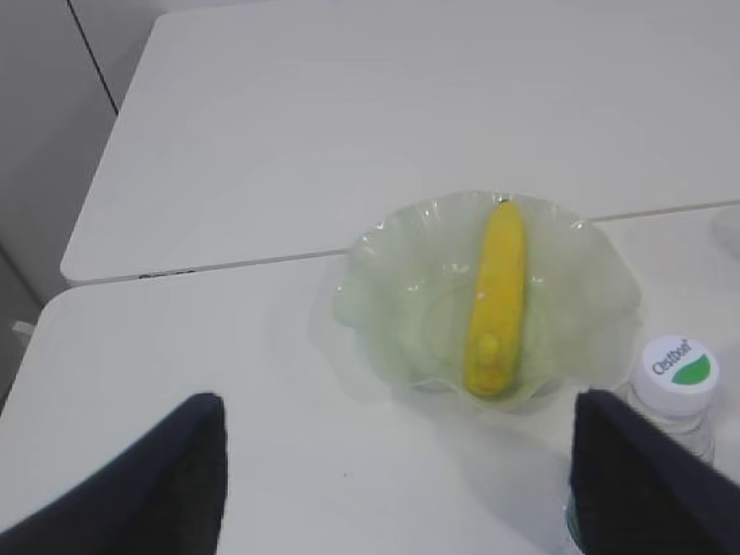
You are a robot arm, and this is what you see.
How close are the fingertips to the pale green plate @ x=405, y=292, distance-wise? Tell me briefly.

The distance separating the pale green plate @ x=405, y=292 from the fingertips is 16.9 in.

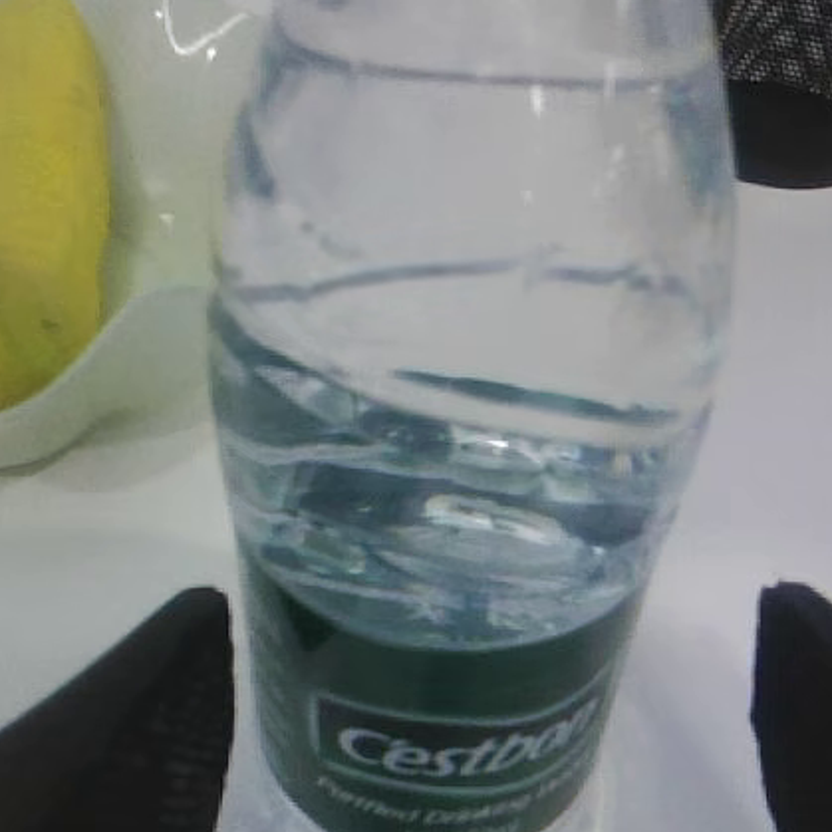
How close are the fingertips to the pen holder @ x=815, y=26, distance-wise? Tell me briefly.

The distance separating the pen holder @ x=815, y=26 from the fingertips is 11.4 in.

